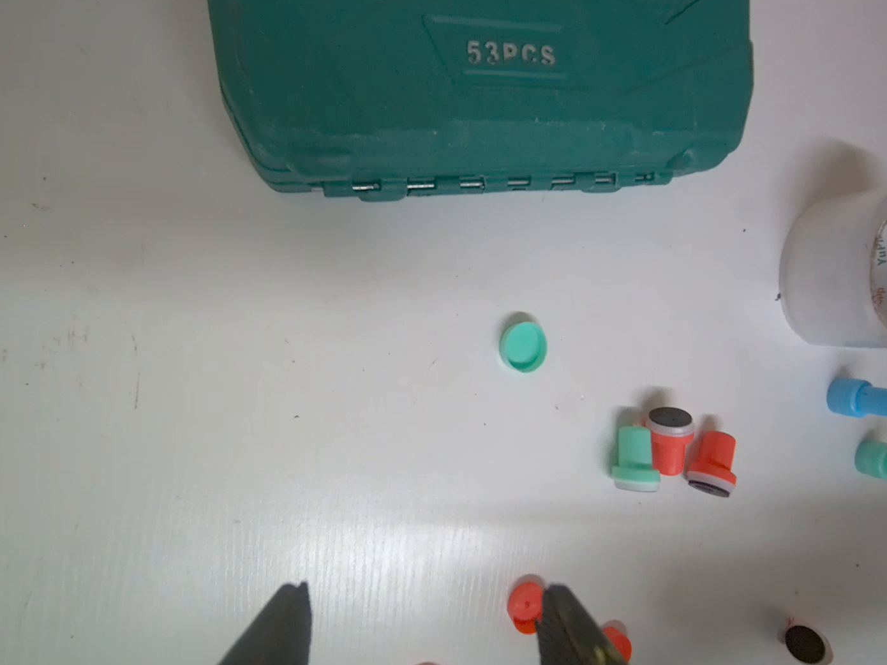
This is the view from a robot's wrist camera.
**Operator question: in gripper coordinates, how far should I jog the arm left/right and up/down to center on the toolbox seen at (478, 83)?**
Right 2.1 cm, up 10.5 cm.

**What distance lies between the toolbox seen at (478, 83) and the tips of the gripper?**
About 17.4 cm.

